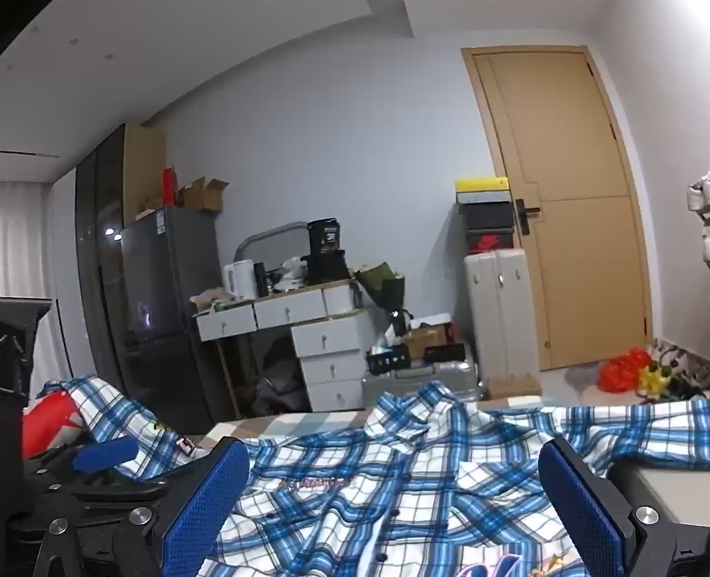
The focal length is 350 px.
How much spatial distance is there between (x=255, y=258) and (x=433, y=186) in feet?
3.468

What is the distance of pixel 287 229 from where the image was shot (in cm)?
189.7

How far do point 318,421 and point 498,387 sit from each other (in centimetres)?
90.8

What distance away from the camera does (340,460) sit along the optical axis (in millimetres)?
451

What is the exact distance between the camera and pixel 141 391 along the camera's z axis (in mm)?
1808

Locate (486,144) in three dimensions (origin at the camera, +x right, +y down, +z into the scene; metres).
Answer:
(0.662, -0.788, 1.646)

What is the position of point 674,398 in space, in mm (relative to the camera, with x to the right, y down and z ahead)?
(1169, 356, 830)

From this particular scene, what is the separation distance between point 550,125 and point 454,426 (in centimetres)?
179.0

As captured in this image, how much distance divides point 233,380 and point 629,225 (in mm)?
2335

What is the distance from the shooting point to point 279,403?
63.95 inches

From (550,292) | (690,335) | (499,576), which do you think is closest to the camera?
(499,576)

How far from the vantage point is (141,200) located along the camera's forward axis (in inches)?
75.76

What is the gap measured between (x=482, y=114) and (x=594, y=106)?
679 millimetres

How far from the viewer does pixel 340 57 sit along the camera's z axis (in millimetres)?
1830

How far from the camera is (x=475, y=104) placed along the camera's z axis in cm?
164.2

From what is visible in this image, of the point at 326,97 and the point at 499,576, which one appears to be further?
the point at 326,97

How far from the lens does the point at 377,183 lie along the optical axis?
181.6 centimetres

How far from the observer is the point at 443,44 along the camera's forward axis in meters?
1.659

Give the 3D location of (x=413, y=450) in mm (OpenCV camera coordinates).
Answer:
(77, 221, 437)

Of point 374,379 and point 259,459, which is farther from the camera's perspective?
point 374,379

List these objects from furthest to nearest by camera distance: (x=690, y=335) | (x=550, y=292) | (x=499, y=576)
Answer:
(x=550, y=292) → (x=690, y=335) → (x=499, y=576)

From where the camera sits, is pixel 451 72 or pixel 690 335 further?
pixel 451 72

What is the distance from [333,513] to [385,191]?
1.686 m
